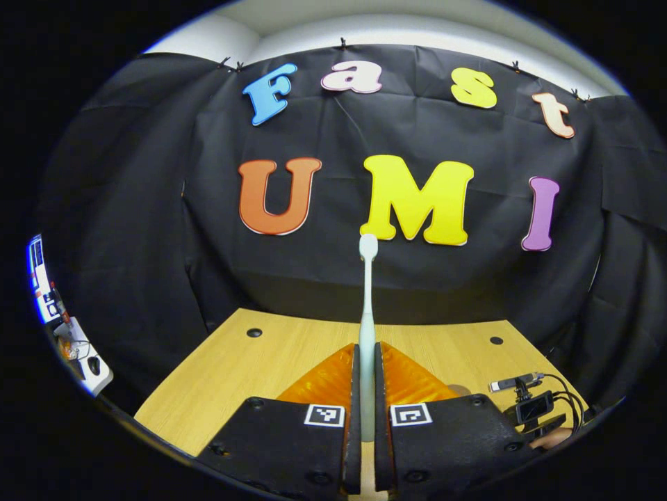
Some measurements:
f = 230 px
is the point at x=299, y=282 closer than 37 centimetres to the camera Nope
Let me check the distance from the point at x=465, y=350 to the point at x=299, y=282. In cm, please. 58.9 centimetres
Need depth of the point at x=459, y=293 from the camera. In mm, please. 654 millimetres
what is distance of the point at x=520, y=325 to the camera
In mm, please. 614 millimetres
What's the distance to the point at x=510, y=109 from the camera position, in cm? 46.5 centimetres
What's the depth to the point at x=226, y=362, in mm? 481 millimetres
